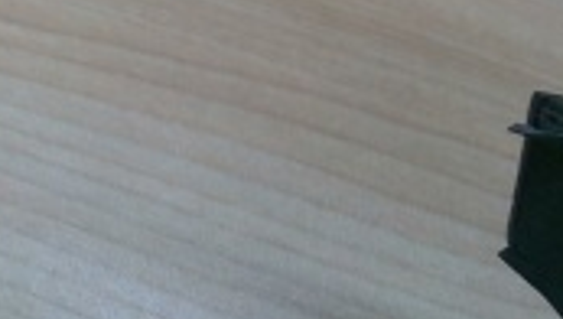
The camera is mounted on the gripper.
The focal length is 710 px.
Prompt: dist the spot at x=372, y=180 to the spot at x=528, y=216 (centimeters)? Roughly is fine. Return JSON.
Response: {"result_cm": 6}

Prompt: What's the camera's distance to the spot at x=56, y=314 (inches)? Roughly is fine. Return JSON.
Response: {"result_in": 5}

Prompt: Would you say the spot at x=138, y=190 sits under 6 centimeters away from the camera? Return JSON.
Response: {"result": false}

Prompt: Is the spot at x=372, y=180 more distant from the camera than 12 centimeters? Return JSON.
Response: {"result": true}

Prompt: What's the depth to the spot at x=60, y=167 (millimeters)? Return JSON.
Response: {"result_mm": 149}

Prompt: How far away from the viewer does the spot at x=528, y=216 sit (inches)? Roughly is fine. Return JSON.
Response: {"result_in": 4}

